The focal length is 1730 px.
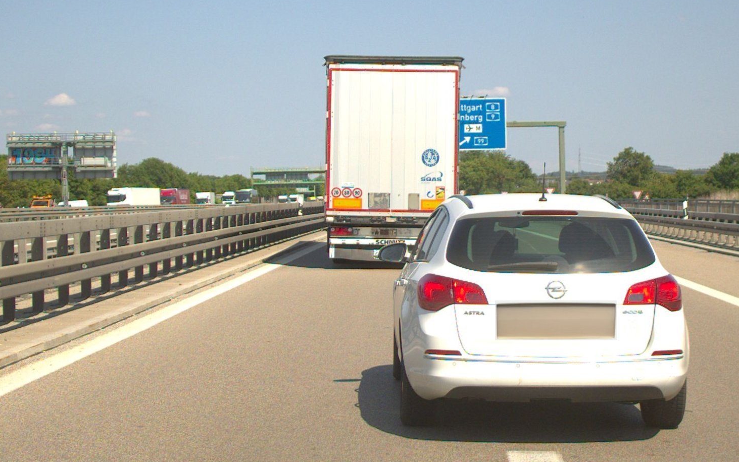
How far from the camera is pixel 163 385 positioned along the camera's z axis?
13286 mm

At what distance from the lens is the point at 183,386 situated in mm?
13328

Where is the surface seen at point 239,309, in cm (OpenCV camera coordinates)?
(-162, 98, 2159)

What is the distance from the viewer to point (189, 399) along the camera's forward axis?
12.5 metres

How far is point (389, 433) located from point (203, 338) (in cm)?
702

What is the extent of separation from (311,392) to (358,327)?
6.17m

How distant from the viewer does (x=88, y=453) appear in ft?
32.5

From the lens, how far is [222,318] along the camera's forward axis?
19.8 m

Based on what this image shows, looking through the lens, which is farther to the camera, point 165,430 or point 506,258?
point 165,430

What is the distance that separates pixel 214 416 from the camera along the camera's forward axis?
37.8ft

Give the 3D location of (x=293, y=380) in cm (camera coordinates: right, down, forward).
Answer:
(-60, 118, 1374)

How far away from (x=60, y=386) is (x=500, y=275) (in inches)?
198

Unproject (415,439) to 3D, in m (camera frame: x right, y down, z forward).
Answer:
(0.26, 1.17, 9.76)

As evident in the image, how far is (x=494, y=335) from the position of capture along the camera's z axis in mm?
9423

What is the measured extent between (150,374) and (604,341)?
5693 mm

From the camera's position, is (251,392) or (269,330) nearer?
(251,392)

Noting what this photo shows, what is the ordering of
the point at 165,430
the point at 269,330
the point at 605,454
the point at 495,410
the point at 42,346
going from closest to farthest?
the point at 495,410, the point at 605,454, the point at 165,430, the point at 42,346, the point at 269,330

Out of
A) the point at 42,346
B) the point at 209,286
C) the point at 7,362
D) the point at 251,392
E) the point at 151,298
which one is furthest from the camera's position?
the point at 209,286

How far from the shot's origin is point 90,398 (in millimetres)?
12537

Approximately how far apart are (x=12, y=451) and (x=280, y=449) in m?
1.54

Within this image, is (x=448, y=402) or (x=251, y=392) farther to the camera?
(x=251, y=392)

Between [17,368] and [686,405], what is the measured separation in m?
6.90

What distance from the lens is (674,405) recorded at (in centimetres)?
933
